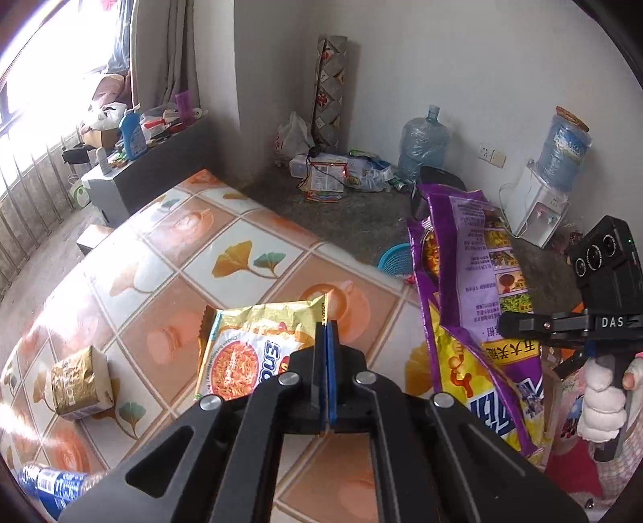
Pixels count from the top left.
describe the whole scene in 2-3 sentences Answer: A table with a tile-and-leaf pattern holds a yellow food packet, a purple and yellow bag, a small gold box and a bottle with a blue label lying on its side. Black gripper jaws come in from the bottom, and a gloved hand and other black equipment are at the right. Behind the table are a bright window with railings, a water dispenser with a big bottle, another large water bottle on the floor and assorted clutter.
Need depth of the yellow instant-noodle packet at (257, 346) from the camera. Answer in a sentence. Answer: The depth is 0.135 m.
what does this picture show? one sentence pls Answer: A black gripper reaches over a table with a tile-patterned cover holding food packets, a small box and a bottle, in a cluttered room.
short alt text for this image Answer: Gripper over a tile-patterned table with food packets
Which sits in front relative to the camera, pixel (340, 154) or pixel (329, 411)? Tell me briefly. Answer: Pixel (329, 411).
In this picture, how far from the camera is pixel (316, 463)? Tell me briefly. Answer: 0.128 m or so.
